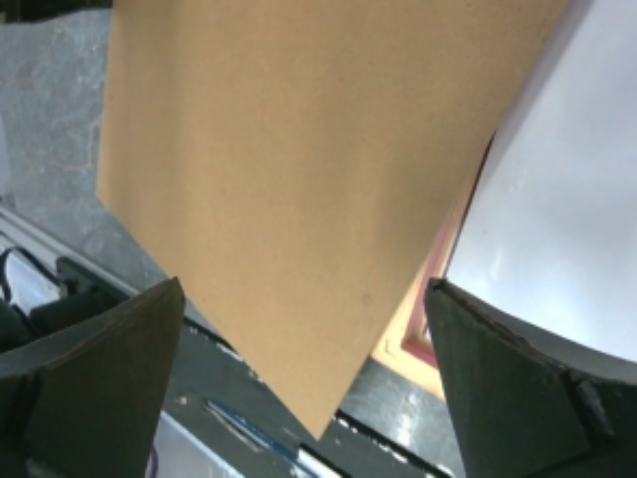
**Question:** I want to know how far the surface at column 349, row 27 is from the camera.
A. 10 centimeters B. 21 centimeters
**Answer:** B. 21 centimeters

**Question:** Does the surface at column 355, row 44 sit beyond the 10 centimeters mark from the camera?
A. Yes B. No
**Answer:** A. Yes

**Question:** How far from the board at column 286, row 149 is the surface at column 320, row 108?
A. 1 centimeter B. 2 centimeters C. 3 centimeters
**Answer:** C. 3 centimeters

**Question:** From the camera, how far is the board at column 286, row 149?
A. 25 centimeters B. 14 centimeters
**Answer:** A. 25 centimeters

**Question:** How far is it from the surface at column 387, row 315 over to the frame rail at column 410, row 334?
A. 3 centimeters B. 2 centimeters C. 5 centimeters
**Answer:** B. 2 centimeters

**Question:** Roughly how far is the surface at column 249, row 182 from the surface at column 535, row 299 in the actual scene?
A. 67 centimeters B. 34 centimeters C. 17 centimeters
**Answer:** C. 17 centimeters

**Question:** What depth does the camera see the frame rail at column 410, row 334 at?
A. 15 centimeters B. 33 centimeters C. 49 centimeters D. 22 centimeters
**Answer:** D. 22 centimeters

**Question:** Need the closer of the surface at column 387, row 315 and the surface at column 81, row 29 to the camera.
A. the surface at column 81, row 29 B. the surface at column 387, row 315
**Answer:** B. the surface at column 387, row 315

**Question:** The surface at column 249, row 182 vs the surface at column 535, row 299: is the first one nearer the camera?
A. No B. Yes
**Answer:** A. No

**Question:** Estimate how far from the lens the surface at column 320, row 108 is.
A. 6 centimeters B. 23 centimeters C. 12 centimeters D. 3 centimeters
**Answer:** B. 23 centimeters

